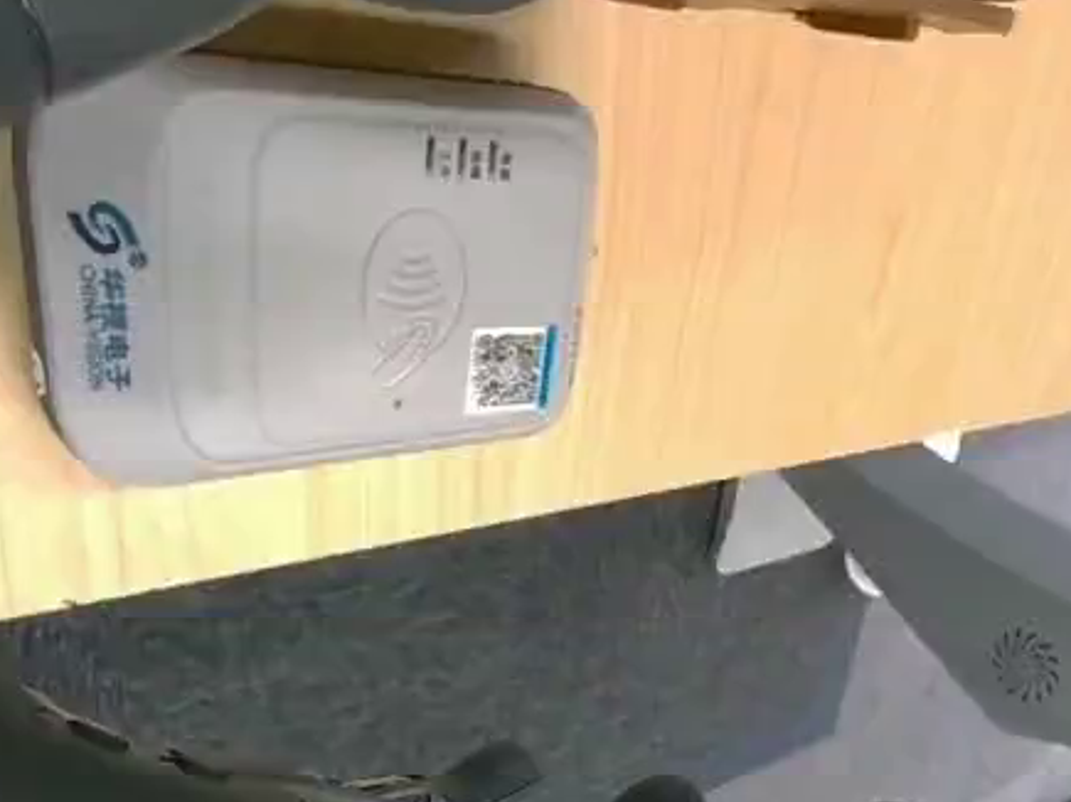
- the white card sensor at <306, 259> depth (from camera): 0.231 m
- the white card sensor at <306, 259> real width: 0.087 m
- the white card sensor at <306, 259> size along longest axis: 0.130 m
